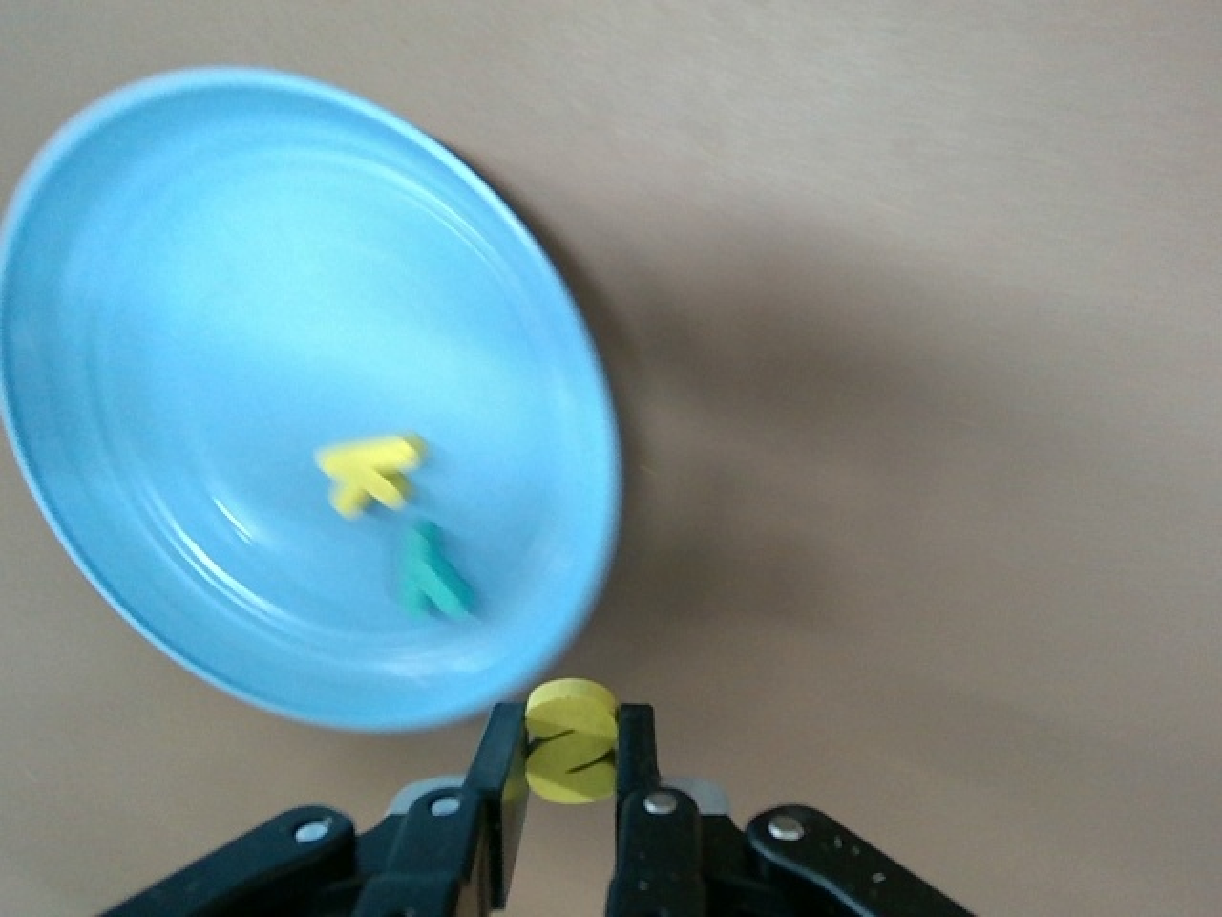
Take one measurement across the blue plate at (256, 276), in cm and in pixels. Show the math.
True span ≈ 19.6 cm
Edges: (50, 145), (559, 654)
Apparent span = √((559 - 50)² + (654 - 145)²) = 720 px
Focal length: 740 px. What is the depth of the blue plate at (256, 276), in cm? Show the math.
Distance from the camera = focal length × true span / apparent span = 740 × 19.6 / 720 = 20.1 cm
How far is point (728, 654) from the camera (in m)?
0.240
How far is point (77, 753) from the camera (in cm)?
31.8
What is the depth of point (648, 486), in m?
0.224
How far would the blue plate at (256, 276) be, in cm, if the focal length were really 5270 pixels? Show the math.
Distance from the camera = focal length × true span / apparent span = 5270 × 19.6 / 720 = 143.5 cm
